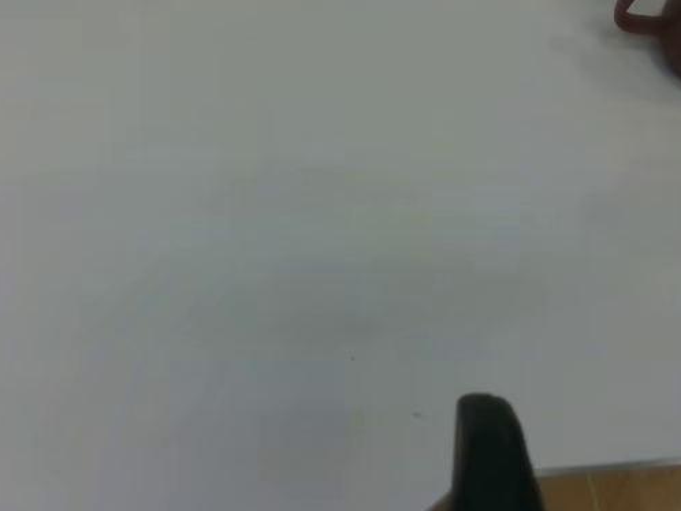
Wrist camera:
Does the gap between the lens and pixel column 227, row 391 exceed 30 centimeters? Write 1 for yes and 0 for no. 1
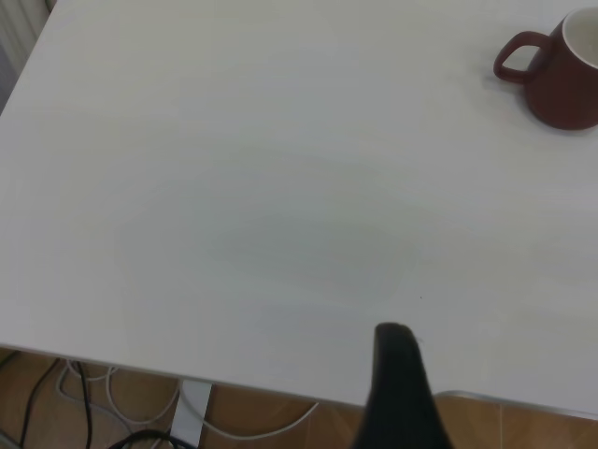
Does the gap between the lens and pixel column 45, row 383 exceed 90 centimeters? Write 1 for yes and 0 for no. 1
